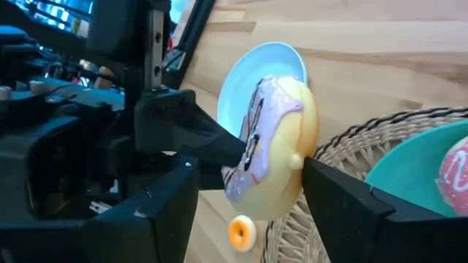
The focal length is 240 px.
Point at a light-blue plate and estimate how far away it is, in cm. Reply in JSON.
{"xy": [273, 58], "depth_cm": 39.3}
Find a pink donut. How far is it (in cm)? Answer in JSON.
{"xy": [452, 181], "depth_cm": 17.3}
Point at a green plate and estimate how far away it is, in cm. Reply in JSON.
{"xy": [404, 174], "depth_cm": 21.4}
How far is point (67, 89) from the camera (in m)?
0.15
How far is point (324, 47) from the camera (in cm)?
33.4
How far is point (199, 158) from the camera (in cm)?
13.2
